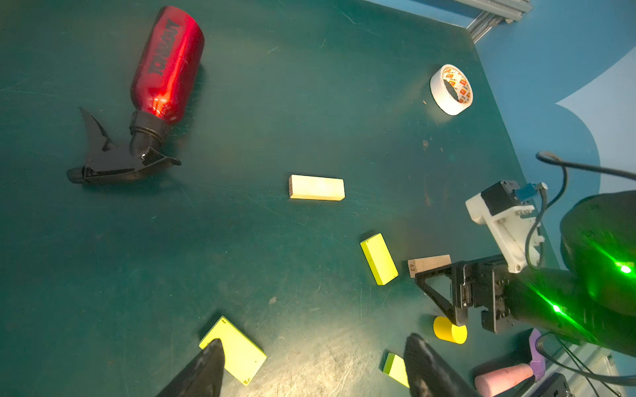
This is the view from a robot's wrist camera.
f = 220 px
Looking through the camera, the point at x=459, y=97 is about 47 cm away.
Taking the point at x=62, y=338 as the reference, the point at x=424, y=136 is farther away by 24 cm.
Depth-wise, of the point at x=432, y=70 and the point at x=103, y=89, the nearer is the point at x=103, y=89.
The point at x=424, y=136 and the point at x=432, y=70 sit about 17 cm from each other.
The point at x=162, y=240 is at a depth of 23 cm.
The point at x=244, y=191 is at a depth of 27 cm.
The segment joining the point at x=459, y=97 and the point at x=244, y=191 has a length of 49 cm.
